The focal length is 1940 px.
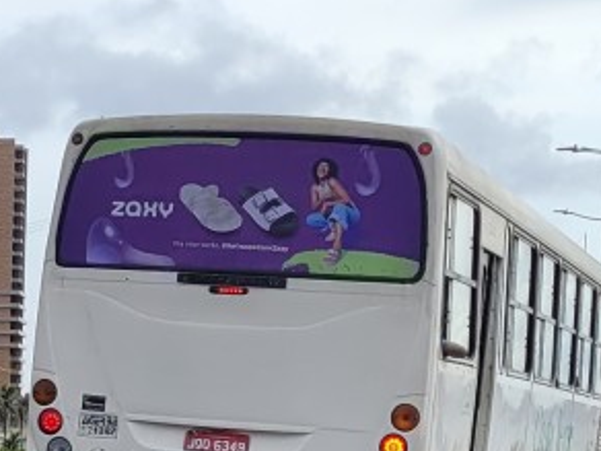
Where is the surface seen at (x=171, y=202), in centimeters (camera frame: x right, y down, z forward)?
(-87, -15, 1316)

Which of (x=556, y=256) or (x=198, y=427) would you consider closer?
(x=198, y=427)

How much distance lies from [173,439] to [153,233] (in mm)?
1409

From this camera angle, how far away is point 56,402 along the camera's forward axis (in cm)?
1306

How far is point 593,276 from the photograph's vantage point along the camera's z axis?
19.7 meters

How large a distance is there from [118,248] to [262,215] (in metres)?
1.04

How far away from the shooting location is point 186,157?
13.2m

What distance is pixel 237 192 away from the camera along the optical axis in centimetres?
1302

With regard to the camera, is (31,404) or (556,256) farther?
(556,256)

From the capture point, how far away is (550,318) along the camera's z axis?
55.6 feet

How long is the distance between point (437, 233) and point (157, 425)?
7.35 ft

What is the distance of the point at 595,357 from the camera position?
20.2 metres

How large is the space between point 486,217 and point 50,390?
337 centimetres

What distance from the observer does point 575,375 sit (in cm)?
1873

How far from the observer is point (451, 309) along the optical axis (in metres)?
13.1

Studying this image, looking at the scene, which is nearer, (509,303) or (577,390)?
(509,303)

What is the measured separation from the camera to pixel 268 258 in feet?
42.2

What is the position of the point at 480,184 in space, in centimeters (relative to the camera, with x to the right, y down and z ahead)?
(129, -30, 1391)

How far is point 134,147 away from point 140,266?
2.80 ft

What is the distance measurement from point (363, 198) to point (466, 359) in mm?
1472

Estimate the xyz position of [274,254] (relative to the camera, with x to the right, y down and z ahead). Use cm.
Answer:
(-17, 19, 1285)
